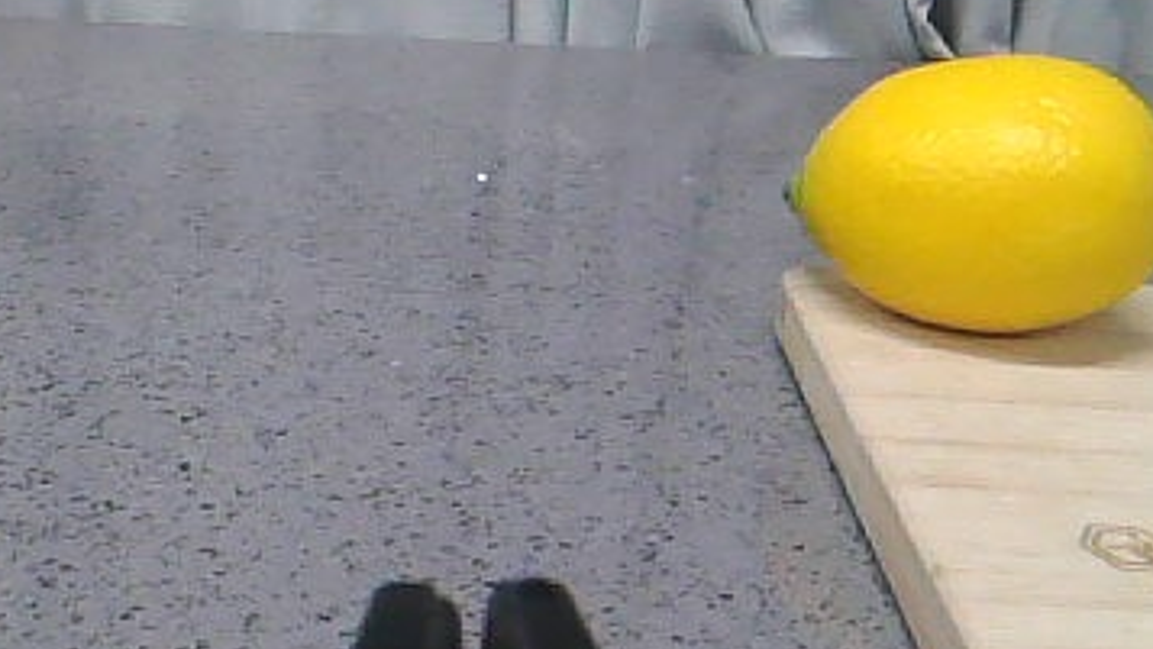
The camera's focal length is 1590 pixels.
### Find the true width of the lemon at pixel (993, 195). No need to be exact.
8 centimeters

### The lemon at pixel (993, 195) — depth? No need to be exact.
36 centimeters

